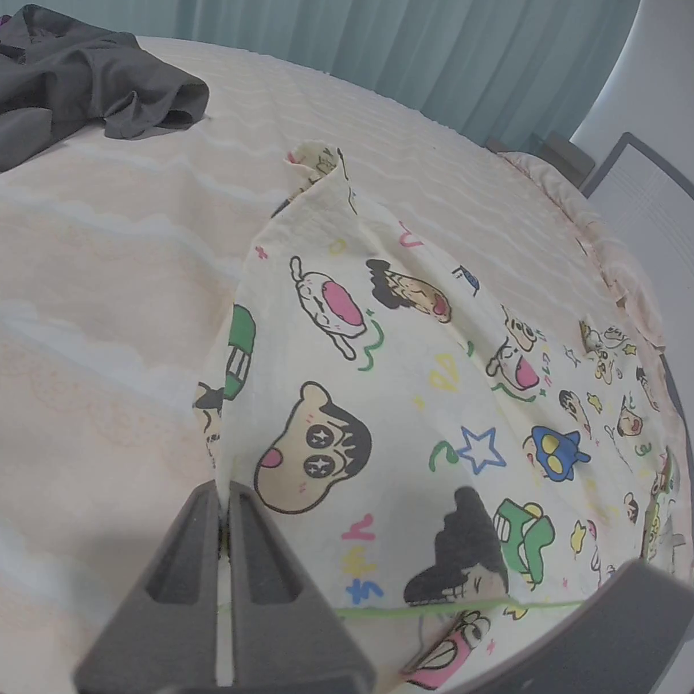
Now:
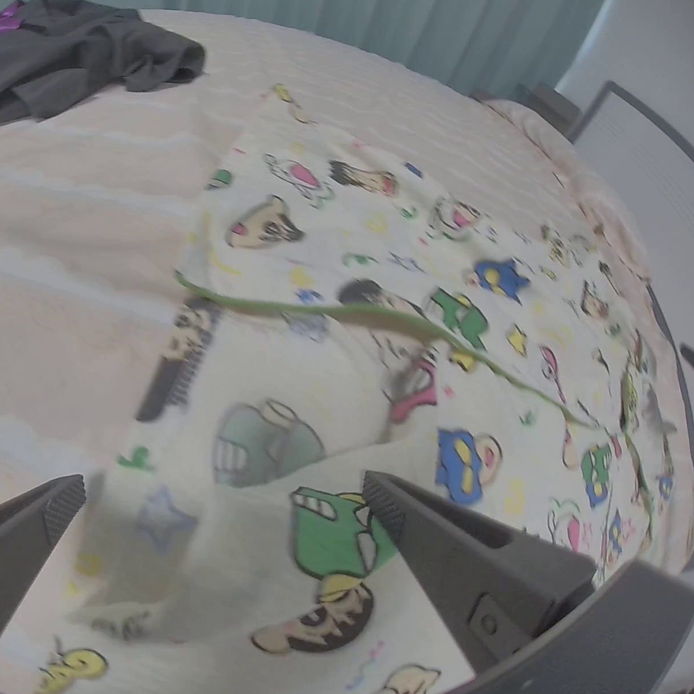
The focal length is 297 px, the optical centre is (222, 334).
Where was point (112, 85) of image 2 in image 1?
[90, 128]
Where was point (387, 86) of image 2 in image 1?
[411, 139]
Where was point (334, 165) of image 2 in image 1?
[374, 268]
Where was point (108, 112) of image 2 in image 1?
[73, 168]
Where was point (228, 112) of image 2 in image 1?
[231, 177]
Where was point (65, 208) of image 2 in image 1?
out of view
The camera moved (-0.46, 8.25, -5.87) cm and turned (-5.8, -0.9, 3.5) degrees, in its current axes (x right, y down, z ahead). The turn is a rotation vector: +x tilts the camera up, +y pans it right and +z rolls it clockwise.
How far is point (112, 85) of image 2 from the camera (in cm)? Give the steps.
Same point in image 1: (90, 128)
Lens distortion: too large to triangulate
Depth ≈ 27.5 cm
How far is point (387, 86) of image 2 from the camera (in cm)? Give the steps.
Same point in image 1: (411, 139)
Lens distortion: too large to triangulate
Depth ≈ 42.9 cm
